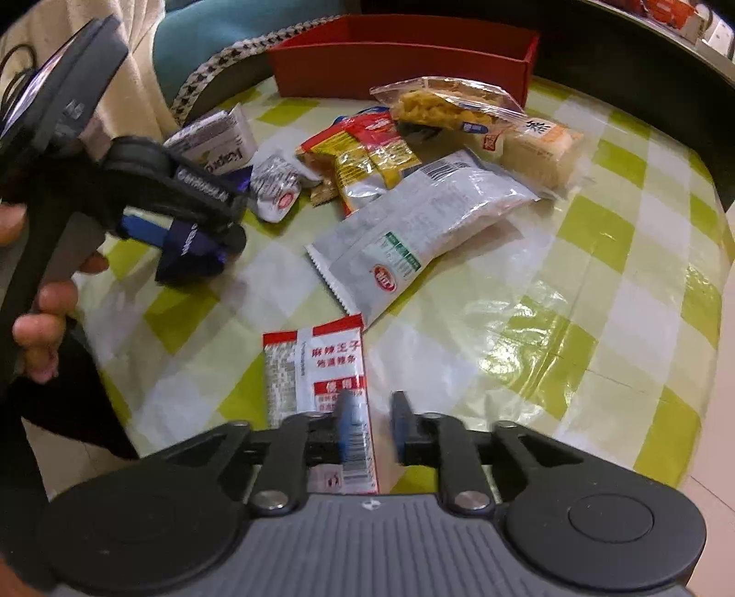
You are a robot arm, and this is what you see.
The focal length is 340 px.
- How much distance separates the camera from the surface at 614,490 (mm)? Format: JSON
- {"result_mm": 49}
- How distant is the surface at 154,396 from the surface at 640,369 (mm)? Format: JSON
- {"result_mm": 310}
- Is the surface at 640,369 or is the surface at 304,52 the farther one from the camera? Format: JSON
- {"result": "surface at 304,52"}
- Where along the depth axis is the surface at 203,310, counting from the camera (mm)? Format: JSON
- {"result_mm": 220}
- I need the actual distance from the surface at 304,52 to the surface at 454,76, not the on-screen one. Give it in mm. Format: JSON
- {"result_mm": 160}
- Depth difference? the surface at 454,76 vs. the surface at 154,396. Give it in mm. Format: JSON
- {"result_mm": 45}
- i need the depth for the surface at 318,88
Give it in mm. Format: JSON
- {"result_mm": 313}
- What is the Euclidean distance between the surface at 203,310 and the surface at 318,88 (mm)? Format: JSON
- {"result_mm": 273}
